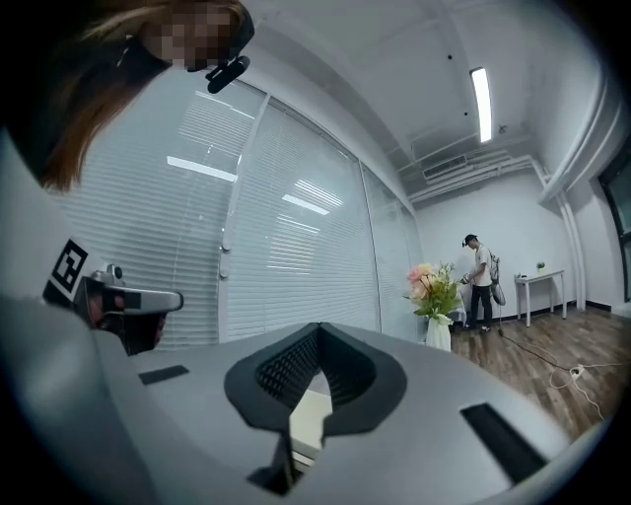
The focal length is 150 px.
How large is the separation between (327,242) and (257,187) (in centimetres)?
48.3

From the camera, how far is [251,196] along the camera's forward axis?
61.2 centimetres

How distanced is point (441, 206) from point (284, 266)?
3554 mm

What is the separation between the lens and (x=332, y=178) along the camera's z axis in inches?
41.89

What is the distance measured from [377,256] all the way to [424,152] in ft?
8.63

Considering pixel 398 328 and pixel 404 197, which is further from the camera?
pixel 404 197

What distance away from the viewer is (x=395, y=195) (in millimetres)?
2129

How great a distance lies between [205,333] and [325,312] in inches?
22.25

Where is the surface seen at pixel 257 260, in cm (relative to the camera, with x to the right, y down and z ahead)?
(-24.9, 4.1, 58.3)

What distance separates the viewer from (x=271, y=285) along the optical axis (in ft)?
1.97

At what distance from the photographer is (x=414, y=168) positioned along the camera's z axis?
2531mm

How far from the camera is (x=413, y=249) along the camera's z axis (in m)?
2.28

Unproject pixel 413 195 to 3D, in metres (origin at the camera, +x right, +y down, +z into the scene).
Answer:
(2.033, -1.180, 2.781)

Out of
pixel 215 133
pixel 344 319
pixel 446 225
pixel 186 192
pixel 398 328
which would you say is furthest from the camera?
pixel 446 225

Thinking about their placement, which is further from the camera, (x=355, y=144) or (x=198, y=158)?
(x=355, y=144)

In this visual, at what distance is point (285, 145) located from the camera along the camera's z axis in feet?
2.65

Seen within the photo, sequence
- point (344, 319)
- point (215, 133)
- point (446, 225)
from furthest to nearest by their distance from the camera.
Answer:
point (446, 225) > point (344, 319) > point (215, 133)

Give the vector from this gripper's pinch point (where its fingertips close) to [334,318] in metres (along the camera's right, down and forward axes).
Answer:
(0.098, 0.330, 0.697)

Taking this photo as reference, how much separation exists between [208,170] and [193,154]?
0.349 ft

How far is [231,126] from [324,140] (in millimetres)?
820

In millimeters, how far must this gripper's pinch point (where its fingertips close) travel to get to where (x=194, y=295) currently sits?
516

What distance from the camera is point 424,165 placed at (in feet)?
7.87

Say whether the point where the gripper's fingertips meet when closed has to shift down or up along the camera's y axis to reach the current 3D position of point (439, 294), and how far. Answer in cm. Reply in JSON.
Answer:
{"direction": "down", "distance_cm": 5.5}

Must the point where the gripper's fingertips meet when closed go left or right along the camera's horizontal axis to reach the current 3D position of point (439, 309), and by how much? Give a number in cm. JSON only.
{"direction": "right", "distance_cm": 30.8}

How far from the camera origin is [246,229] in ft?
1.89

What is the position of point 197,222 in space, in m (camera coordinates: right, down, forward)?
(-0.438, -0.103, 0.449)

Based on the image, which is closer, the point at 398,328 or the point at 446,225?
the point at 398,328
